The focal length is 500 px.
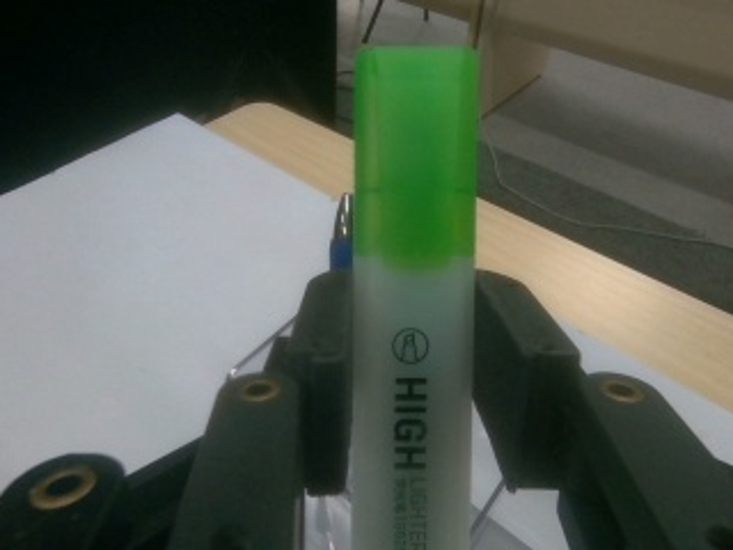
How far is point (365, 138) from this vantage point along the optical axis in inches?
3.02

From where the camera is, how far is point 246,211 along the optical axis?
0.376 metres

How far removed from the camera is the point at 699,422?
0.261 m

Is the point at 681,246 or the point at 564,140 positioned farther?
the point at 564,140

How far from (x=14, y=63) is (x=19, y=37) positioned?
0.125ft

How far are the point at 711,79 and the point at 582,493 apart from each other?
1.542 meters

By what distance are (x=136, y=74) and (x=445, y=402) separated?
41.47 inches

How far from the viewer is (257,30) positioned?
116.2 centimetres

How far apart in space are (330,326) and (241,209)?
0.320 meters

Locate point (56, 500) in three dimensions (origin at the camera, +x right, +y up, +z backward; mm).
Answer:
(-35, -26, -56)

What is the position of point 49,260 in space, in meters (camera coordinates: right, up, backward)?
(-0.216, 0.010, -0.338)

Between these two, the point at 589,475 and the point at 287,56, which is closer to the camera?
the point at 589,475

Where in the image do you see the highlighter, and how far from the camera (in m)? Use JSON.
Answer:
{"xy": [415, 299], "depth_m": 0.077}

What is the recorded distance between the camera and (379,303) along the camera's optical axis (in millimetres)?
78

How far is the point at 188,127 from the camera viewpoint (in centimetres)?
45.6

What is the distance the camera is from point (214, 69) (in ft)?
3.621

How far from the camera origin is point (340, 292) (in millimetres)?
87

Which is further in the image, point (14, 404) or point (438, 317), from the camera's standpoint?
point (14, 404)
